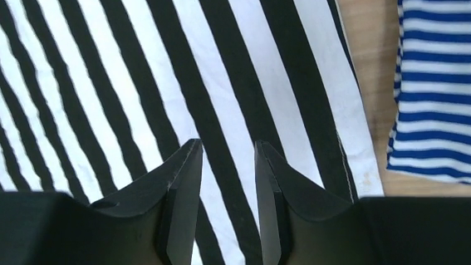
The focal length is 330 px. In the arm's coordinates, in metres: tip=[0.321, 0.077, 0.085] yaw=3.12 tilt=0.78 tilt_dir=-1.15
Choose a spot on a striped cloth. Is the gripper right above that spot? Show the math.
Striped cloth: at (444, 134)
Going straight down, the gripper lands at: (269, 116)
Offset right in the picture ≈ 0.095 m
Offset up in the picture ≈ 0.005 m (measured parallel to the ground, though from here the point appears below the landing spot)
Picture right, in the arm's axes = (cos(yaw), sin(yaw)) = (cos(3.12), sin(3.12)) = (-1.000, 0.022)
Picture up, in the arm's axes = (-sin(yaw), cos(yaw)) = (-0.022, -1.000)
Move = offset right * picture right + offset up * picture up = 0.095 * (-1.000, 0.022) + 0.005 * (-0.022, -1.000) = (-0.095, -0.003) m
Goal = tip + move = (0.321, 0.077) + (-0.095, -0.003) = (0.226, 0.074) m
Length of the move = sqrt((-0.095)^2 + (-0.003)^2) = 0.095 m
Lined up (within 0.02 m)? 0.095 >= 0.02, so no
